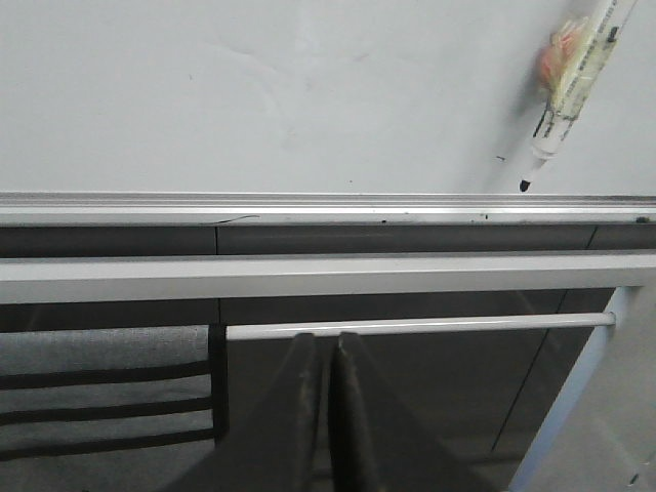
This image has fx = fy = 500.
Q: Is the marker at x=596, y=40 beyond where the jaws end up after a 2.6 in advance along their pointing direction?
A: yes
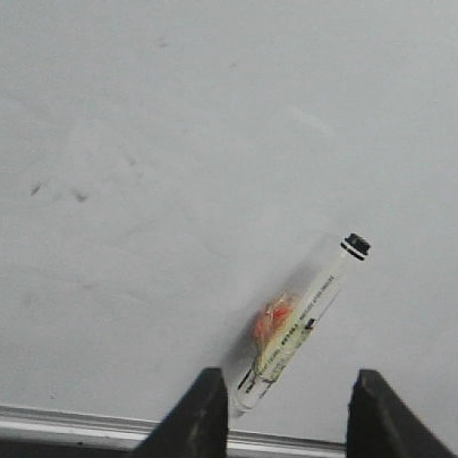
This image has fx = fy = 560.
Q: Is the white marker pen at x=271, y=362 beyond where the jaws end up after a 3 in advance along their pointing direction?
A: yes
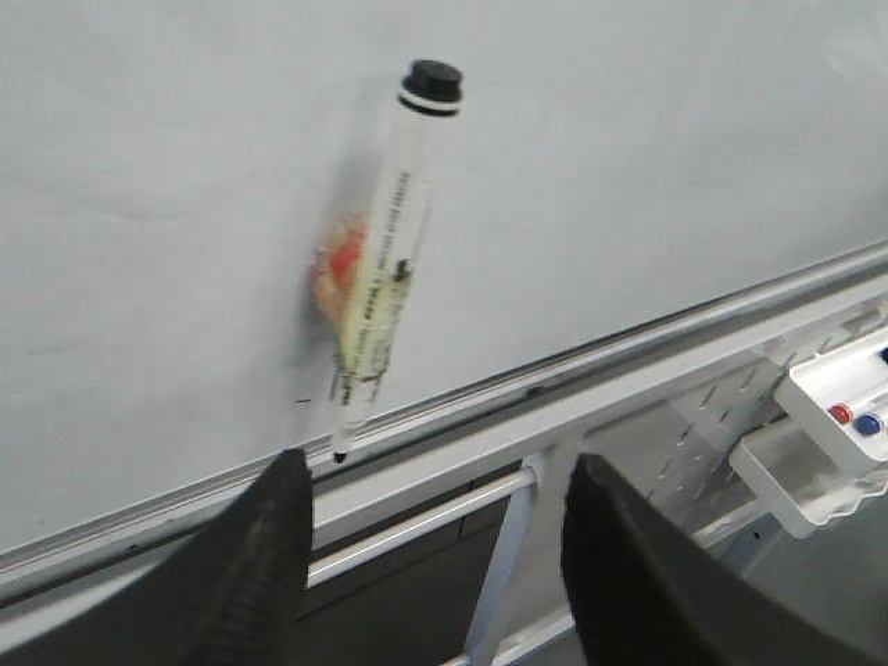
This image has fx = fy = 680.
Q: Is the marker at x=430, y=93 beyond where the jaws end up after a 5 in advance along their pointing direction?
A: no
